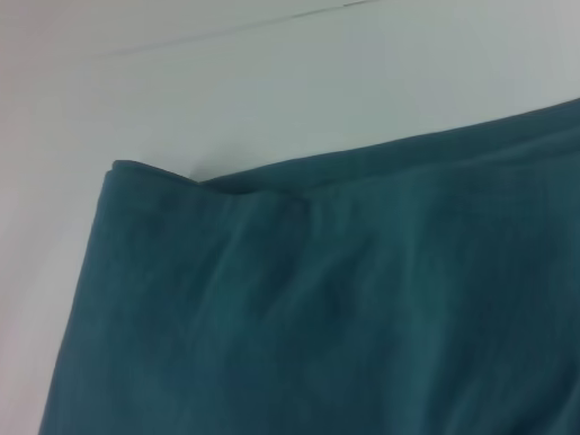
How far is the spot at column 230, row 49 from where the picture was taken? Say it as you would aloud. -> Sixteen inches
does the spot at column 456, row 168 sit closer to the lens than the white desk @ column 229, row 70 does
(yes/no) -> Yes
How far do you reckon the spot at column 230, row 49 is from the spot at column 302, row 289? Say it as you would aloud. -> Seven inches
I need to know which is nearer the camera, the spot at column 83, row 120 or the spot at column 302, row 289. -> The spot at column 302, row 289
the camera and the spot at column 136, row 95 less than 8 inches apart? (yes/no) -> No
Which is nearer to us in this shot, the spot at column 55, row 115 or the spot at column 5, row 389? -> The spot at column 5, row 389
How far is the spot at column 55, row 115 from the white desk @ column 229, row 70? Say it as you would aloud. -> Six inches
